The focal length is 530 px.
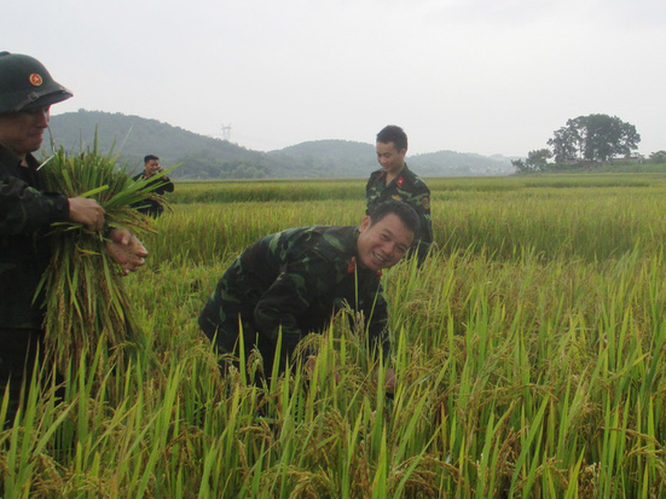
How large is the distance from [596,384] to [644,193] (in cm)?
1275

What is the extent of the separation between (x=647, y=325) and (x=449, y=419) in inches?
48.1

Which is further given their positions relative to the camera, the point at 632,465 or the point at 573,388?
the point at 573,388

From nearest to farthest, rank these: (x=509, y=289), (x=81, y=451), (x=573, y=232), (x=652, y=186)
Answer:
1. (x=81, y=451)
2. (x=509, y=289)
3. (x=573, y=232)
4. (x=652, y=186)

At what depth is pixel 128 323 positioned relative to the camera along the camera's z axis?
2091 mm

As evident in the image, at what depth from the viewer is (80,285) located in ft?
6.35

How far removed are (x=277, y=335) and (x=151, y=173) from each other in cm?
414

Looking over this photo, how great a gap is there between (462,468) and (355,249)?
1100 millimetres

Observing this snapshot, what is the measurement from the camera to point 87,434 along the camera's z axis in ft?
4.72

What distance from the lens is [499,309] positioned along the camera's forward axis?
2.59 meters

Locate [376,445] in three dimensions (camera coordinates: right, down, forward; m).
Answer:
(0.11, 0.51, 1.39)

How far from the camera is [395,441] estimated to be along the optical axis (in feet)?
4.39

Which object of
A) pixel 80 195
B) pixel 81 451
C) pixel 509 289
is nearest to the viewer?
pixel 81 451

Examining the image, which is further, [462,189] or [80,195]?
[462,189]

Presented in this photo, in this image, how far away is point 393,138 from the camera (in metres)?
3.83

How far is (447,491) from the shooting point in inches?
49.2

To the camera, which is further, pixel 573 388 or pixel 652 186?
pixel 652 186

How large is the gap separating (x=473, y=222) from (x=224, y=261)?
307cm

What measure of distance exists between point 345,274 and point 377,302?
0.83ft

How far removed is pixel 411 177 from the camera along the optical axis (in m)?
3.93

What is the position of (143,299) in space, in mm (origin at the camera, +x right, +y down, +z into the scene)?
(-1379, 361, 3852)

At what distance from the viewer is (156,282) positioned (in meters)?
4.51

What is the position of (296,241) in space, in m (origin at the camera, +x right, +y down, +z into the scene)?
(-0.15, -0.03, 2.20)
